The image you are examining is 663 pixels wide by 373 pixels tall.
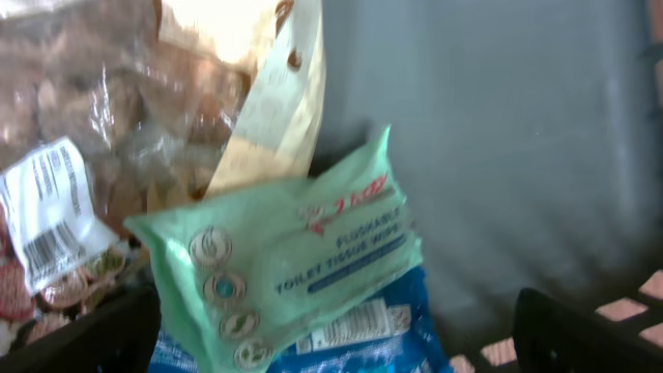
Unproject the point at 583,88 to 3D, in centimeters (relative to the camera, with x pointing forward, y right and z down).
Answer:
(20.2, 15.2, -6.0)

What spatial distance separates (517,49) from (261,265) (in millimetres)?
187

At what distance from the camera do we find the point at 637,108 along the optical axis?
7.84 inches

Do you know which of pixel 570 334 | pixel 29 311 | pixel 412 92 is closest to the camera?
pixel 570 334

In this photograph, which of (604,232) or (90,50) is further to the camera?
(604,232)

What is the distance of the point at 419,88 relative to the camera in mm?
188

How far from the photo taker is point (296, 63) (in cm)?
13.4

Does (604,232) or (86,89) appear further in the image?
(604,232)

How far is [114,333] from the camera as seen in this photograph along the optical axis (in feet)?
0.25

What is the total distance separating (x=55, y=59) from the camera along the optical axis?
0.429 feet

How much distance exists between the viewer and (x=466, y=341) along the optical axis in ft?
0.63

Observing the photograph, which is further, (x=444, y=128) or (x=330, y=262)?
(x=444, y=128)

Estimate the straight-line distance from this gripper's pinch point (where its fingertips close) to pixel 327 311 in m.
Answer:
0.04

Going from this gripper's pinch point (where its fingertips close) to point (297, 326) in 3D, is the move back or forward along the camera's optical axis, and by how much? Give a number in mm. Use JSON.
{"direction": "forward", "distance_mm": 33}

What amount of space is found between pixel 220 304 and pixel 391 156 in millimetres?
114

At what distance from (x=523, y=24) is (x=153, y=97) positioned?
0.665ft

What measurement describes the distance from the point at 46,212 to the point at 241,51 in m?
0.10

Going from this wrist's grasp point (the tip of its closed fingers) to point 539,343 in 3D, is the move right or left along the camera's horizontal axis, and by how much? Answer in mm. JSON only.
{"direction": "right", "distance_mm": 49}

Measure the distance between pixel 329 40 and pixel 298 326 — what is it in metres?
0.14

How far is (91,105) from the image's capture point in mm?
131

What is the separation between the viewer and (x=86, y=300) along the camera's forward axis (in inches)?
4.98

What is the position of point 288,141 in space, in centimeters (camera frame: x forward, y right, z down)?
(13.9, -1.8, -1.9)

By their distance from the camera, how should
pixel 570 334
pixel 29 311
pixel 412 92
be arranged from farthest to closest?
pixel 412 92
pixel 29 311
pixel 570 334

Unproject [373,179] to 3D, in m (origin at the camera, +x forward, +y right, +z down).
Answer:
(0.144, 0.017, -0.003)

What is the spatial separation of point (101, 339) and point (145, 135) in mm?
87

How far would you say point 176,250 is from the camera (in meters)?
0.12

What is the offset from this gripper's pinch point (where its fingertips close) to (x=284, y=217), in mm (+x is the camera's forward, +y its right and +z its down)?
(36, -18, -22)
